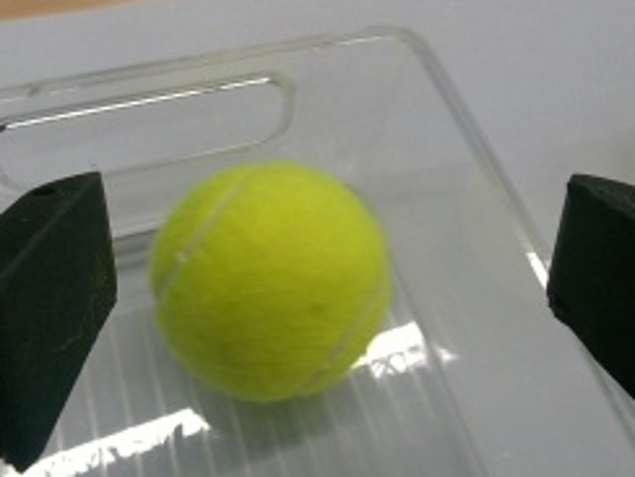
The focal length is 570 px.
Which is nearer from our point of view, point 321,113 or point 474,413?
point 474,413

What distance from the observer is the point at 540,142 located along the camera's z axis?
25.1 centimetres

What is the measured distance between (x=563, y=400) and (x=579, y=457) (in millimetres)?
19

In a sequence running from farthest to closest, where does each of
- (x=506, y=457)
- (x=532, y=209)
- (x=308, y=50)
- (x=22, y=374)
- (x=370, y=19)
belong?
(x=370, y=19) → (x=532, y=209) → (x=506, y=457) → (x=308, y=50) → (x=22, y=374)

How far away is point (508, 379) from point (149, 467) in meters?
0.12

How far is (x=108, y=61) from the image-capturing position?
24.5 cm

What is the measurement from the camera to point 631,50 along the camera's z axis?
290mm

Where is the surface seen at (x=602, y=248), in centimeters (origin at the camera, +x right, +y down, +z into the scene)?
(4.4, 0.2, 9.0)

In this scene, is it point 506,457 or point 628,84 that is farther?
point 628,84

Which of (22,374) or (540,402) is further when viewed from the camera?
(540,402)

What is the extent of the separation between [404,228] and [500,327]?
5.0cm

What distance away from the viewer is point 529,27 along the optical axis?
0.945 feet

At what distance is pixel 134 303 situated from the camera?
189 mm

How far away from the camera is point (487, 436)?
0.18m

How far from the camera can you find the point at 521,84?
0.877 ft

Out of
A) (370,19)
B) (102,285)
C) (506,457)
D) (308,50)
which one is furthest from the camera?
(370,19)

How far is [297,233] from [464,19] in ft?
0.66

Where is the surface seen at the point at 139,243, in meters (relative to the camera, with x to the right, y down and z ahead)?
(-0.064, 0.002, 0.200)

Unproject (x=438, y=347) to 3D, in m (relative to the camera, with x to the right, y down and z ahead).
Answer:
(0.042, 0.038, 0.196)

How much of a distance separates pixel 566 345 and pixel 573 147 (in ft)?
0.31

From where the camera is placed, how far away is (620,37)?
0.961 ft

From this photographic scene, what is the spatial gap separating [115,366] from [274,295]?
7.8cm

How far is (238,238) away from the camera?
0.13m
